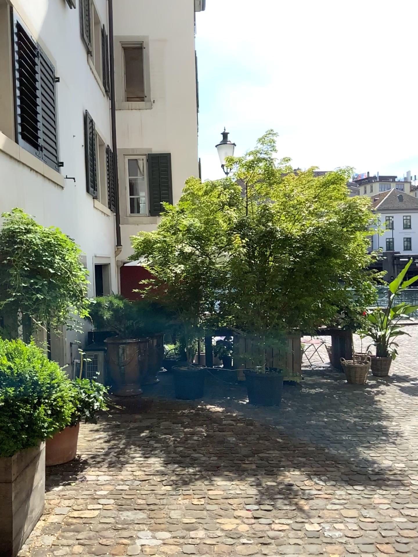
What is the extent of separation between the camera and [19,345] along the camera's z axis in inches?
106

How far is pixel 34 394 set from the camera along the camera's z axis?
2.55 m

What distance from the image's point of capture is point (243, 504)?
3.07 metres

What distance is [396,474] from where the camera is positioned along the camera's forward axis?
3.62 m

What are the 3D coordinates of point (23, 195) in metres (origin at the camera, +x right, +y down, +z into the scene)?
(-1.90, -0.83, 4.75)

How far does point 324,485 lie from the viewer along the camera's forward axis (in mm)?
3383

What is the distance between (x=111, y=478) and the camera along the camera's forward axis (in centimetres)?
347

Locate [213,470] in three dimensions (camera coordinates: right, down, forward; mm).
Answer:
(28, 1522, 3652)

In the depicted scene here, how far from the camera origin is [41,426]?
8.43 feet

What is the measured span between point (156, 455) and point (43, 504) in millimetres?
1168

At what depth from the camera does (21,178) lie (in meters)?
4.73

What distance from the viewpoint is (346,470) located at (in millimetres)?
3658

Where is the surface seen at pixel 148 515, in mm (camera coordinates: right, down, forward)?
(-389, 1503, 2916)

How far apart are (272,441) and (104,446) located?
1547mm
